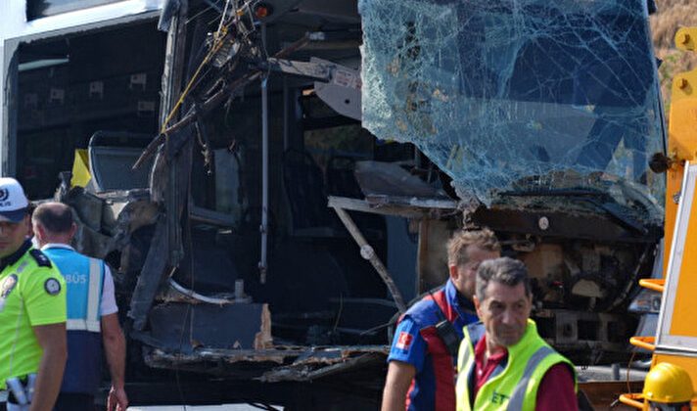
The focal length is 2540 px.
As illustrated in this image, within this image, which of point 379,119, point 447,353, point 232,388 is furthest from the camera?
point 232,388

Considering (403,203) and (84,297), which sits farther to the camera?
(403,203)

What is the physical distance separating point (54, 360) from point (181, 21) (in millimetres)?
5567

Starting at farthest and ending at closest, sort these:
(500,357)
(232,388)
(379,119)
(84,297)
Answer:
1. (232,388)
2. (379,119)
3. (84,297)
4. (500,357)

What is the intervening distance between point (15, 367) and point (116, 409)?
293 cm

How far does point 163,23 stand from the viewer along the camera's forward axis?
15430 millimetres

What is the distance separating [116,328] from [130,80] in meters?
7.61

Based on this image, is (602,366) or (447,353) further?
(602,366)

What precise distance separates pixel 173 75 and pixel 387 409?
21.1 feet

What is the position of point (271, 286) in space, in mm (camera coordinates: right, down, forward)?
(-549, 576, 18125)

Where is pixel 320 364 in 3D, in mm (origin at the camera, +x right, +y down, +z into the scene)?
(-167, 951, 15180)

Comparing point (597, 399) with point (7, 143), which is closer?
point (597, 399)

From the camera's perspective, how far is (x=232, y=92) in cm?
1549

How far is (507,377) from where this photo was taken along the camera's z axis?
774 cm

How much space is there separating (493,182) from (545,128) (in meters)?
0.87

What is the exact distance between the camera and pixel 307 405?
17.2 metres

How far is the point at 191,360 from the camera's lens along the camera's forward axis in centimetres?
1509

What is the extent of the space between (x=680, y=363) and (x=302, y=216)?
25.3 feet

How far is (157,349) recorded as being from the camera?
1512 cm

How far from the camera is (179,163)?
15.4m

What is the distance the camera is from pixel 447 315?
9492mm

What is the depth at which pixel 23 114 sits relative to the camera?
19.2m

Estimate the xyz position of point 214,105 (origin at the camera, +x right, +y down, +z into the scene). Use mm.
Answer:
(-813, -611, 15453)
